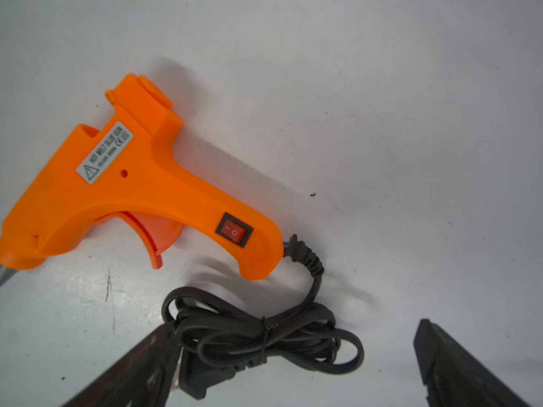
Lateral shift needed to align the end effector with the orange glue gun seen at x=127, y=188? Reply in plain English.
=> Lining my fingers up with the orange glue gun seen at x=127, y=188 takes a sideways move of 7.7 cm left.
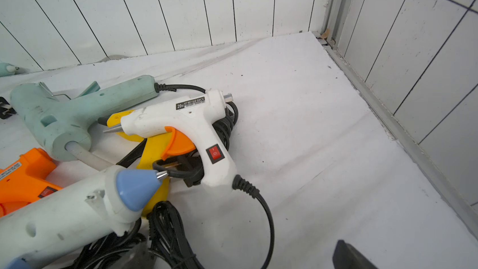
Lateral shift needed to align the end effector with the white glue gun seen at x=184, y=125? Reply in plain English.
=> Lining my fingers up with the white glue gun seen at x=184, y=125 takes a sideways move of 5.7 cm left.
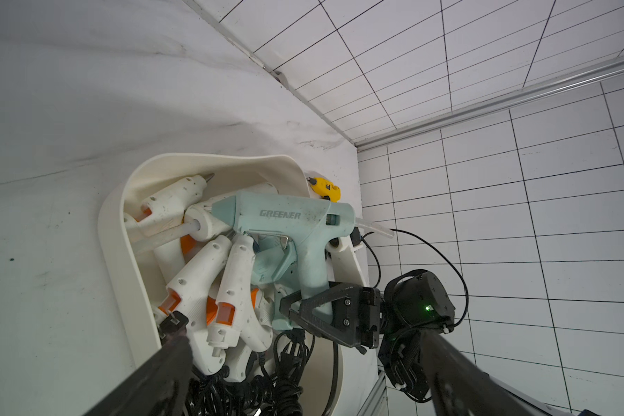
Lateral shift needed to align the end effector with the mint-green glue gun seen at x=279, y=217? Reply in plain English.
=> Lining my fingers up with the mint-green glue gun seen at x=279, y=217 takes a sideways move of 1.7 cm left.
